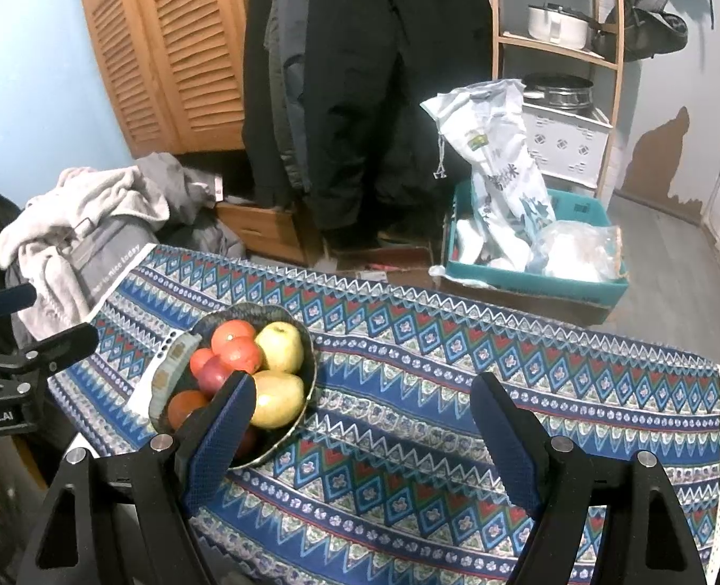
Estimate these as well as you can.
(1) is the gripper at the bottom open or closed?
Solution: it's open, with a wide gap between its two fingers.
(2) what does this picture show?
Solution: a gripper is held over a table with a blue patterned cloth and a bowl of fruit, in a cluttered room with hanging dark clothes, a teal bin of bags and a shelf with pots behind it.
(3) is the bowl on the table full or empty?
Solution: it's full of fruit and similar round items.
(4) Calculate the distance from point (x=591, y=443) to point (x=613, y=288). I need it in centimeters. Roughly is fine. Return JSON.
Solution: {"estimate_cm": 29}
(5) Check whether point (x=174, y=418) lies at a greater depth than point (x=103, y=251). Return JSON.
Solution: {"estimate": false}
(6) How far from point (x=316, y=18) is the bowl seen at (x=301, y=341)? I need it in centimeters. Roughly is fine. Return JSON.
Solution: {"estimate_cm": 53}
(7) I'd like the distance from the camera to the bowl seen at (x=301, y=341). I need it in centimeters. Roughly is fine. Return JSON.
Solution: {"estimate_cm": 39}
